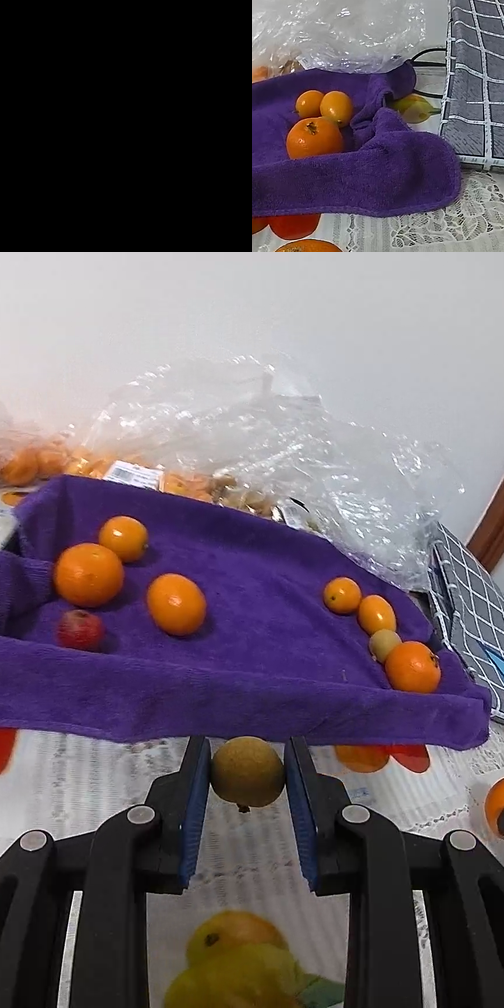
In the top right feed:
Verify: the towel at (x=255, y=167) has smaller depth from the camera than point (x=462, y=115).
Answer:
yes
depth check: point (x=375, y=82) vs point (x=311, y=217), which is farther
Answer:
point (x=375, y=82)
How far away does point (x=294, y=141) sit from the point where this was shot? (Unit: mm) Digits only.
Answer:
198
Depth reading at point (x=421, y=116)? (Unit: mm) Digits only.
Answer:
285
Compute the depth of point (x=474, y=40) in camera coordinates. (Unit: mm) Digits only.
Answer:
307
Please estimate how far the towel at (x=255, y=167) lies from point (x=482, y=139). (Unit: mm) Digits only.
Answer:
158
